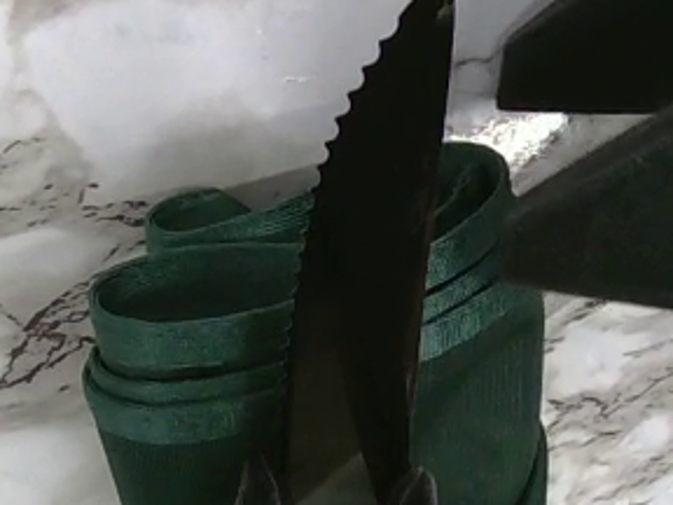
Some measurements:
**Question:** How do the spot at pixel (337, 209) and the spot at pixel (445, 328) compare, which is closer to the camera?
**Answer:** The spot at pixel (337, 209)

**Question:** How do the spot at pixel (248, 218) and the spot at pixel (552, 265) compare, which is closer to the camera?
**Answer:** The spot at pixel (552, 265)

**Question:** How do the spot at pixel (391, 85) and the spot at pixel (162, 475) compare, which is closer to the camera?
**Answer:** The spot at pixel (391, 85)

